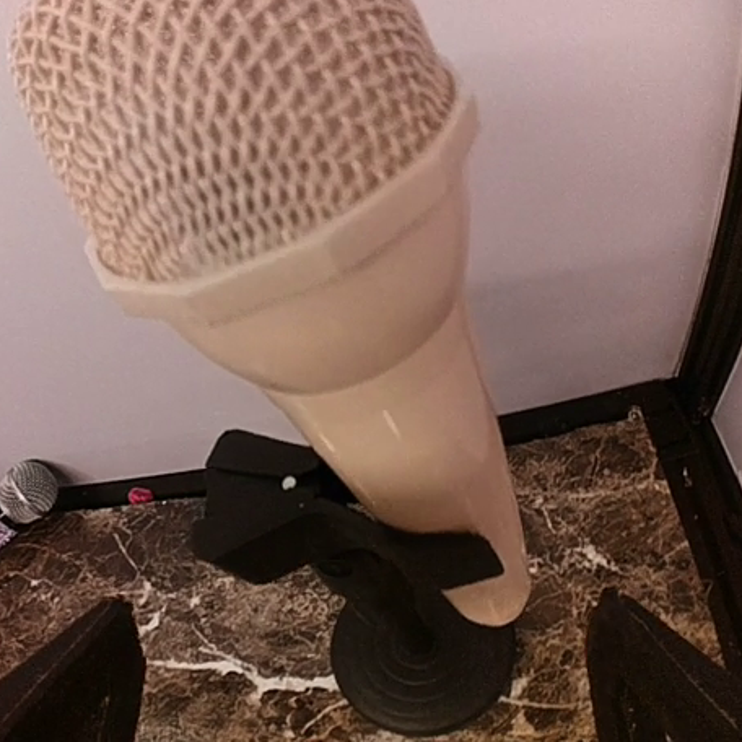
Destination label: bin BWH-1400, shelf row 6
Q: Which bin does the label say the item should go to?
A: The label says it should go to bin BWH-1400.
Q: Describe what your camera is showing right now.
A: A large beige microphone leans in a black stand on a brown marbled surface, with a smaller silver-headed microphone at the left edge and a pale wall behind.
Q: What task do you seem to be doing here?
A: Placing a microphone on its stand, or taking it off.
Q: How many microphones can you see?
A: There are two microphones in view.
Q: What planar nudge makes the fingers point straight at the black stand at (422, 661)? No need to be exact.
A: right: 3 cm, down: 19 cm
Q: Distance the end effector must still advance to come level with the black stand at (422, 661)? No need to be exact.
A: 12 cm
